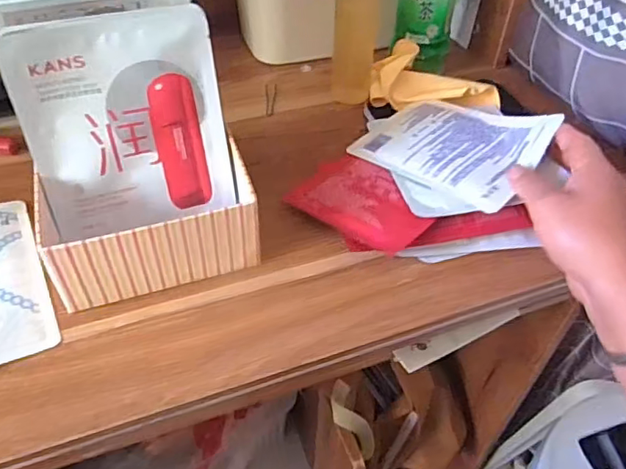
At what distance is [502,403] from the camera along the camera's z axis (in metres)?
0.80

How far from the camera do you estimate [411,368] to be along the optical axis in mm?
482

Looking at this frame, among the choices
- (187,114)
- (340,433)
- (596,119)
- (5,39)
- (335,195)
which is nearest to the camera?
(5,39)

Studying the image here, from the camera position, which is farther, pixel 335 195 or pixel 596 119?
pixel 596 119

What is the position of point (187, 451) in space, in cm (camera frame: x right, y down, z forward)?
(-16.9, 29.2, 74.8)

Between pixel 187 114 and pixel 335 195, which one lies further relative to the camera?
pixel 335 195

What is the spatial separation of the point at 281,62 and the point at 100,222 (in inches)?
12.09

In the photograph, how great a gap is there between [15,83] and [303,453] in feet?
2.83

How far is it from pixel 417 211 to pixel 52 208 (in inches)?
10.82

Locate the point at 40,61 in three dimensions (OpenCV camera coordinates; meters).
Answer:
(-0.177, -0.113, 0.351)

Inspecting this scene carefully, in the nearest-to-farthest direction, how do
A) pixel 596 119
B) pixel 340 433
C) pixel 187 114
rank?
pixel 187 114 < pixel 596 119 < pixel 340 433

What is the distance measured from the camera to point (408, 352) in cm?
48.5

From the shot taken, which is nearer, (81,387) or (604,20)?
(81,387)

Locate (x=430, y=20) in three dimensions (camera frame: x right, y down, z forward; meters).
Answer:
(0.121, -0.220, 0.550)

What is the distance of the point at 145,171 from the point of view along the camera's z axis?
1.344 ft

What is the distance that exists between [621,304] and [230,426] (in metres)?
0.59

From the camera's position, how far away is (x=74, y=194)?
398mm

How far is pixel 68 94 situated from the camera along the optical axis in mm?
368

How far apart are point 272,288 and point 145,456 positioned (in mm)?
449

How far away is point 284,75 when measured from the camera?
620 mm

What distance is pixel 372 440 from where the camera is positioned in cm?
79.9

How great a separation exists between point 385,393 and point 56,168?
61.4 cm

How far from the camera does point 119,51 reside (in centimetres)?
36.5
